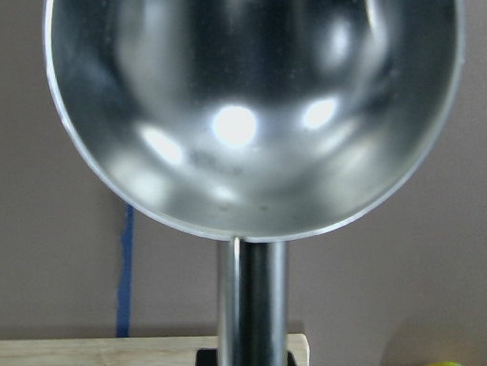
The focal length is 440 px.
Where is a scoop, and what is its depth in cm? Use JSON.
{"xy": [254, 68], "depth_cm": 13.2}
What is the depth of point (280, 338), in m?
0.101
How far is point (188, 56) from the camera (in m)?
0.131
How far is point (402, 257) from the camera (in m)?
0.321
